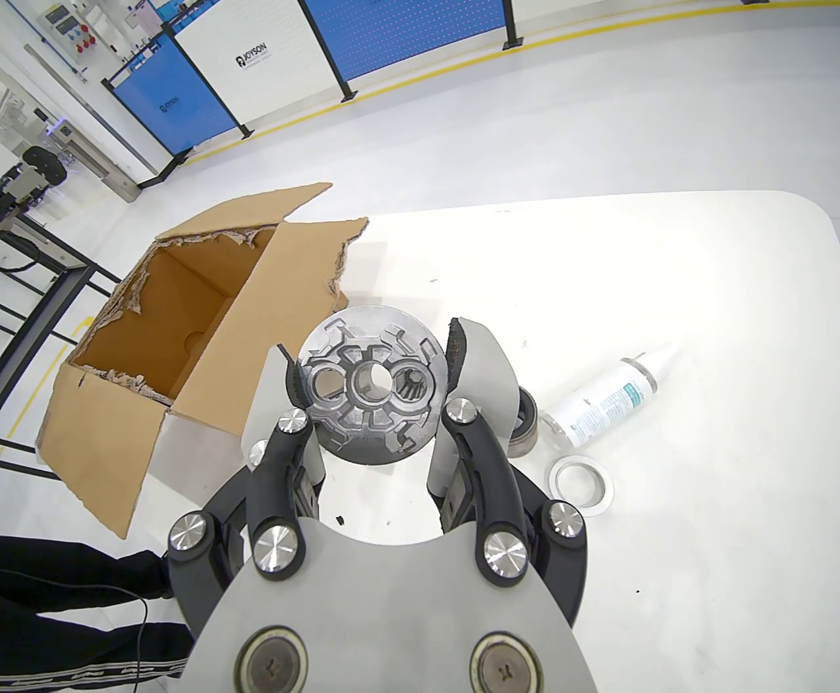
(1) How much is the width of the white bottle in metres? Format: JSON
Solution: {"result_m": 0.04}
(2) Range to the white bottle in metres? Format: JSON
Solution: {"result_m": 0.26}
